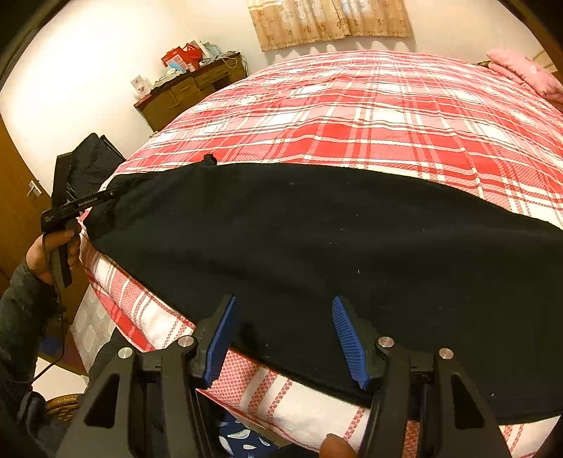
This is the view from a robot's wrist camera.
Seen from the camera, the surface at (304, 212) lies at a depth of 0.157 m.
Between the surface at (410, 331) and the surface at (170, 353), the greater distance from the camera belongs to the surface at (410, 331).
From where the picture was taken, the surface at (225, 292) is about 0.148 m away.
